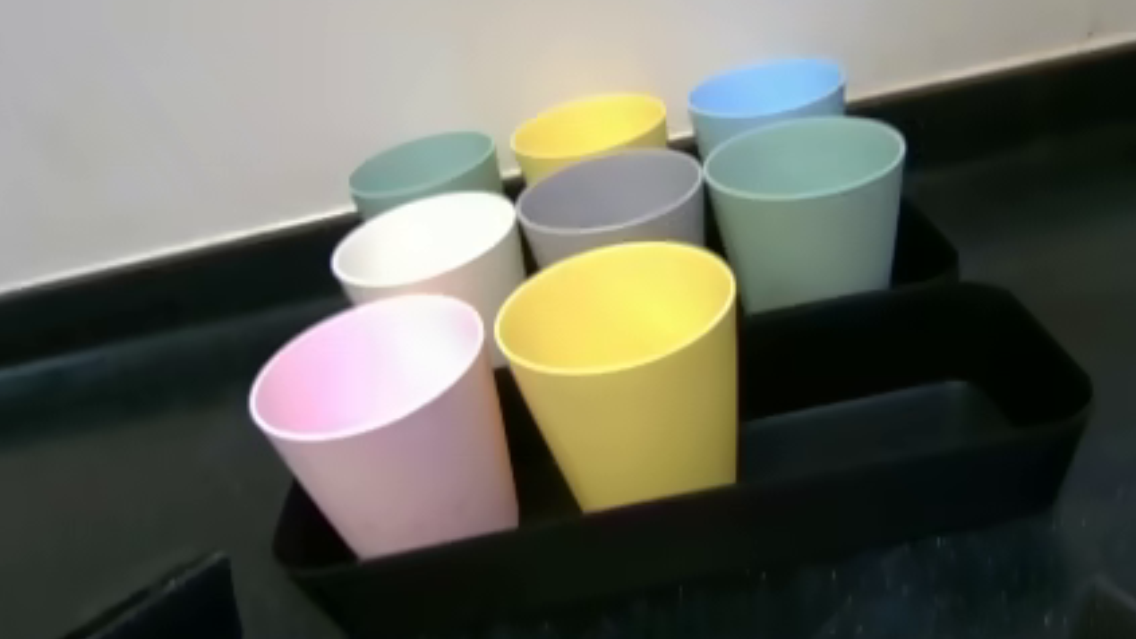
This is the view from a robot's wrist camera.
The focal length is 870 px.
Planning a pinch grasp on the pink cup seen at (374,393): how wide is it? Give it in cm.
Around 6.5 cm.
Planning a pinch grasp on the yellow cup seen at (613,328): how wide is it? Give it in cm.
Around 6.5 cm.
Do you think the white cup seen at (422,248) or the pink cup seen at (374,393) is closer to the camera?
The pink cup.
